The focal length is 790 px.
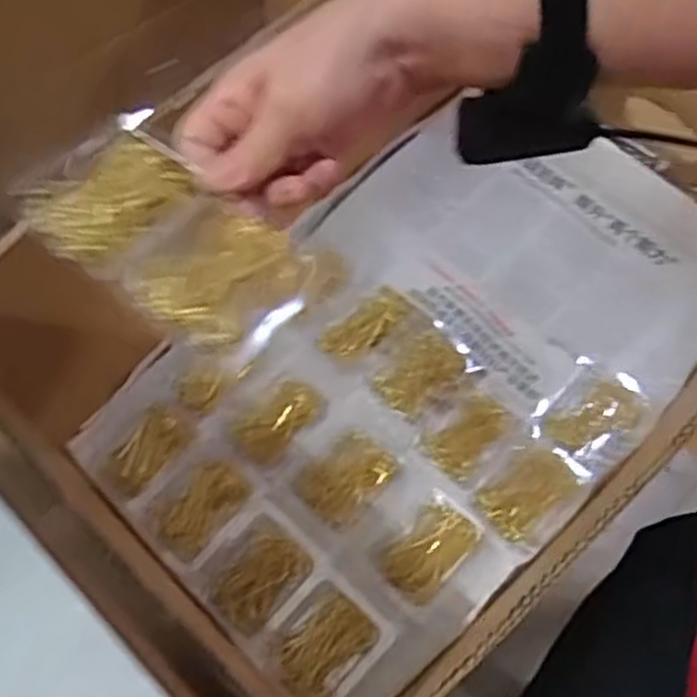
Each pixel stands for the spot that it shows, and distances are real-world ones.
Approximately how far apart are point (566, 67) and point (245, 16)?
900 millimetres

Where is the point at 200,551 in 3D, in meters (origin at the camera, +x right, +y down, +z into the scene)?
(-0.113, 0.155, 0.593)

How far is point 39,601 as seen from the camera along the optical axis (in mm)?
284

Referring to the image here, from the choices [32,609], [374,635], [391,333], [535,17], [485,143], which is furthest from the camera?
[391,333]

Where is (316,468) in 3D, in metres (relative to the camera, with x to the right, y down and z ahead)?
(-0.025, 0.095, 0.618)

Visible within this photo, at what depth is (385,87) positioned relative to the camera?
1.230 feet

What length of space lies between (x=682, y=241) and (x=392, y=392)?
0.998 ft

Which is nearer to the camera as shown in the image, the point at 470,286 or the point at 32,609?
the point at 32,609

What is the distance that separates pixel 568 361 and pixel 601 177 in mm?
192

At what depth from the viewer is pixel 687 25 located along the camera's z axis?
35.3 cm

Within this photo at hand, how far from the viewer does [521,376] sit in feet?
2.205

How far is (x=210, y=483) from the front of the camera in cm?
61.1

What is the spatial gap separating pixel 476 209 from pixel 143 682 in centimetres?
56.5

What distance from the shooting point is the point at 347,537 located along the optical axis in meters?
0.597

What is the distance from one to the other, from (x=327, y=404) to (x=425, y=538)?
133 mm

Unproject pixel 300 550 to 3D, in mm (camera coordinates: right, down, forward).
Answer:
(-37, 152, 588)

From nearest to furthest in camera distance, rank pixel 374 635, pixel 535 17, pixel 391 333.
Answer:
pixel 535 17 < pixel 374 635 < pixel 391 333

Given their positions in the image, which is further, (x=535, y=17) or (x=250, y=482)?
(x=250, y=482)

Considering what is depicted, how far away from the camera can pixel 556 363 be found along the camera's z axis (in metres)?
0.676

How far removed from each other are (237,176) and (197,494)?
0.311m

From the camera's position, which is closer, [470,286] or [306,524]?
[306,524]

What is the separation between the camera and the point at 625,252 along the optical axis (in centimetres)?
72.1

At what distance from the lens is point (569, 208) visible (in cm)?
73.9
